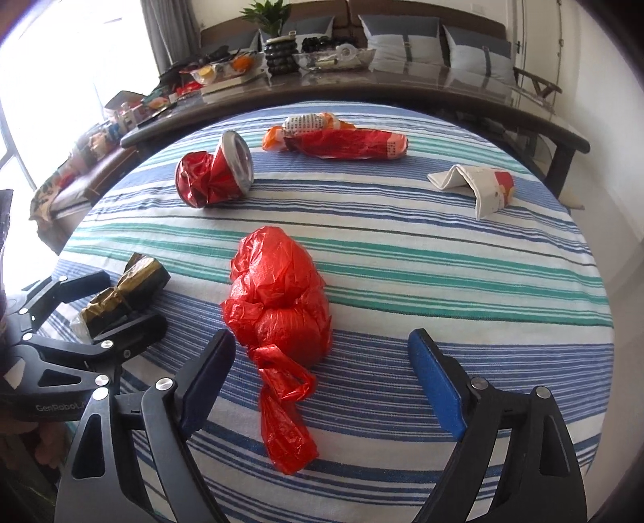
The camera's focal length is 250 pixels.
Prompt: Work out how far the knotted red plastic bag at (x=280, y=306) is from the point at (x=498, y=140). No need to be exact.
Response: 38 inches

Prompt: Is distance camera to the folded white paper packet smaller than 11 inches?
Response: Yes

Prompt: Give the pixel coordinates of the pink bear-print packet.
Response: Not in frame

